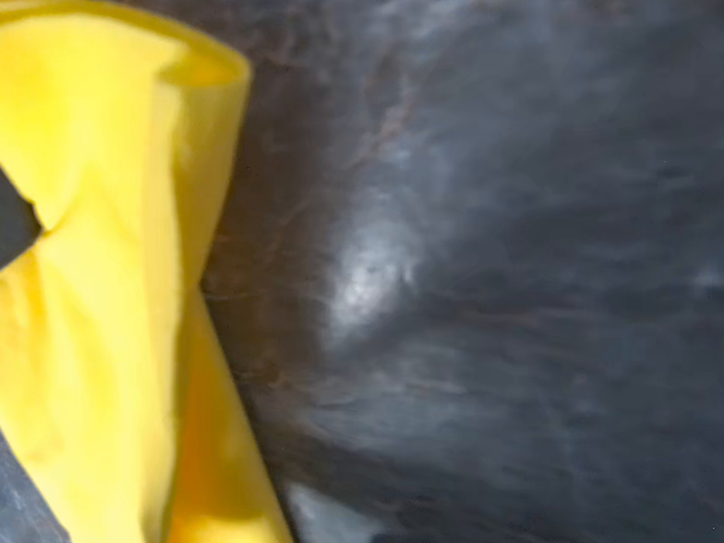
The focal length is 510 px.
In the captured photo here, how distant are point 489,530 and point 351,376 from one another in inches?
1.15

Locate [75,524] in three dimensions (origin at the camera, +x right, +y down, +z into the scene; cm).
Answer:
(-8.4, 7.0, 13.2)

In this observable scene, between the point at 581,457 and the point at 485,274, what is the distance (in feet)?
0.082

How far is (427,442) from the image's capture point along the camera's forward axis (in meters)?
0.080

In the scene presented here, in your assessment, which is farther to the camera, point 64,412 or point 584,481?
point 64,412

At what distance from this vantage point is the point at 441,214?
0.067 meters

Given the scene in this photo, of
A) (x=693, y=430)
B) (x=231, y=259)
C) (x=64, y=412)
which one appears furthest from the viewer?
(x=64, y=412)

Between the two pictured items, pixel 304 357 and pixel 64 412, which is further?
pixel 64 412

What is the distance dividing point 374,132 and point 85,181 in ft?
0.159

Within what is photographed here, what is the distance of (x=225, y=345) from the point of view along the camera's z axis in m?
0.093

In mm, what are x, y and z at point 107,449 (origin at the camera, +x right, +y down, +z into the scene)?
(-58, 38, 105)

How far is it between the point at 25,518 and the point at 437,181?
23.8 centimetres

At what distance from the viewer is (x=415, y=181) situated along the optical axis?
0.066 metres

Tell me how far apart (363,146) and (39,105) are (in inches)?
2.01

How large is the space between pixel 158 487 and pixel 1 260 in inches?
2.04

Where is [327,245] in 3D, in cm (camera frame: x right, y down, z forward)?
(-0.6, -0.4, 7.5)

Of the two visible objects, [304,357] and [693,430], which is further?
[304,357]

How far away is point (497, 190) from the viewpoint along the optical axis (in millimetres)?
63

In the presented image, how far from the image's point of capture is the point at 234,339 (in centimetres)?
9.1

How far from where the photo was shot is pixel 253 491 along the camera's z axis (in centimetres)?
9.7

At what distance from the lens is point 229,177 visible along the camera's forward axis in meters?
0.078

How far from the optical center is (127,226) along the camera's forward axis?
3.07 inches

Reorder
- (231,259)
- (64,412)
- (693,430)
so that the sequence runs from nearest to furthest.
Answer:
(693,430), (231,259), (64,412)
